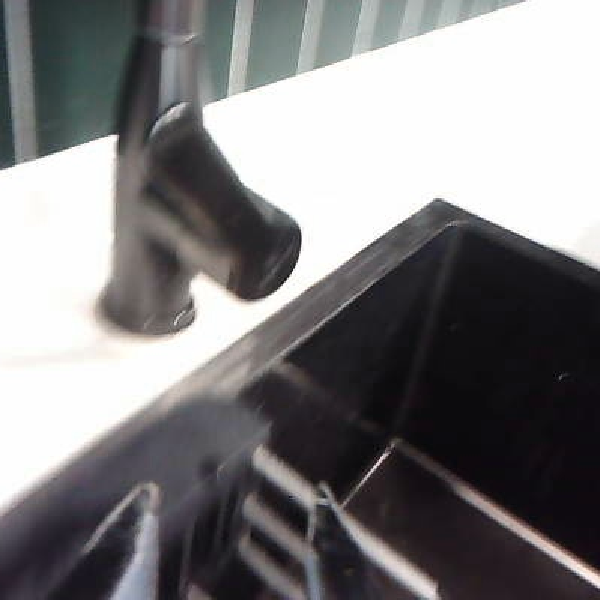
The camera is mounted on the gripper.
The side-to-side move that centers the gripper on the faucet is 0.030 meters left.
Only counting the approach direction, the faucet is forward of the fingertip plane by 0.143 meters.
